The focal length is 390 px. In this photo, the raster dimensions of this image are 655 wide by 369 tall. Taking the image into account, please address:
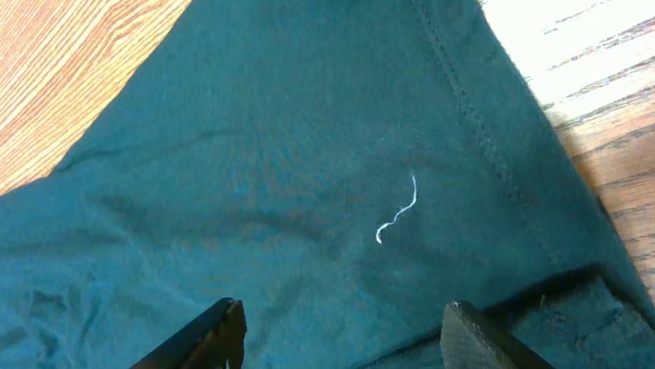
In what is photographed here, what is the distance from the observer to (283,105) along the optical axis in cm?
18.1

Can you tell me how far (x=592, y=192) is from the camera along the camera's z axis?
0.405 ft

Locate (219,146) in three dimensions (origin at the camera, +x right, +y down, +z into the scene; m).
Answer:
(-0.056, -0.020, 0.205)

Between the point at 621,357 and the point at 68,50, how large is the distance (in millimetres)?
336

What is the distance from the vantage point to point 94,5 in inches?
9.56

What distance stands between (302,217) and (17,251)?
29.0 cm

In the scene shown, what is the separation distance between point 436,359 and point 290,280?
7.5 cm

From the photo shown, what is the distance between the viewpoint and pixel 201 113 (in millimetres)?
208

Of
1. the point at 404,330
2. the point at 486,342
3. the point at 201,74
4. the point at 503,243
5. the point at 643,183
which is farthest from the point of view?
the point at 201,74

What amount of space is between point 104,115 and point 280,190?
0.140m

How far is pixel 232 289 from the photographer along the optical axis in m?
0.214

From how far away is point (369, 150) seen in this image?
0.531 feet

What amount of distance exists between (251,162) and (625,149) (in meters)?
0.152

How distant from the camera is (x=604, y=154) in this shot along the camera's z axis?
0.395 feet

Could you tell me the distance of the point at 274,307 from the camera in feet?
0.659

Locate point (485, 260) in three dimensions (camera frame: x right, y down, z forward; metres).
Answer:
(0.059, 0.028, 0.144)

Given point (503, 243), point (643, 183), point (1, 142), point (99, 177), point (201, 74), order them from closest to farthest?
point (643, 183)
point (503, 243)
point (201, 74)
point (99, 177)
point (1, 142)

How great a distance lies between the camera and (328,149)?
0.172 m

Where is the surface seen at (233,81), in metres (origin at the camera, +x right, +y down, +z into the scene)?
(-0.046, -0.051, 0.194)

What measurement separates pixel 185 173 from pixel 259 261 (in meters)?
0.066

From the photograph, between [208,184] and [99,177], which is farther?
[99,177]

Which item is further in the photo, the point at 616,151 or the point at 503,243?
the point at 503,243
